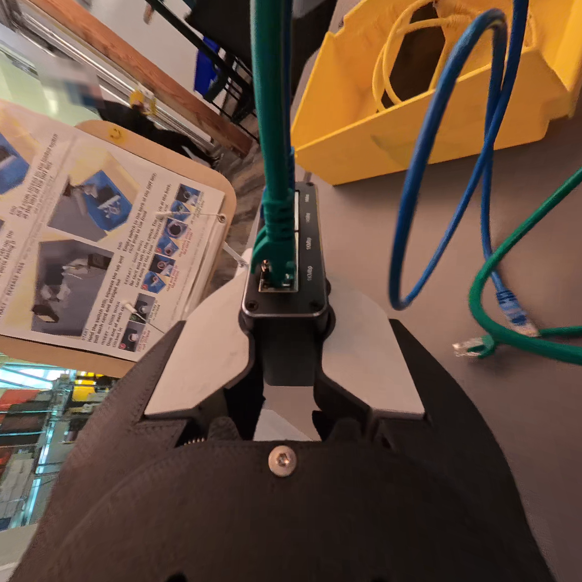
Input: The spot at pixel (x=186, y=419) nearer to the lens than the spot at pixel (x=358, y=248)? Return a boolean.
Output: true
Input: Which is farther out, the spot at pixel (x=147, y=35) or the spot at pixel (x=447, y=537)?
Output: spot at pixel (x=147, y=35)
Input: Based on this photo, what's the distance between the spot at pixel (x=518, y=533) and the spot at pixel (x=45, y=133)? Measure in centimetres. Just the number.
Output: 52.1
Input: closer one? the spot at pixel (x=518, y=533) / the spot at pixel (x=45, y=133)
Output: spot at pixel (x=518, y=533)
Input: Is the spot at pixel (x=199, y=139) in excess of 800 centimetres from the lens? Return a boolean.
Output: false
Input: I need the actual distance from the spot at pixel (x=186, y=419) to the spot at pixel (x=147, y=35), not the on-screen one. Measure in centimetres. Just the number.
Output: 582.5
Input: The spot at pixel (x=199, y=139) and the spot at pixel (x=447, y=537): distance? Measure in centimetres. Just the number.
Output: 524.1
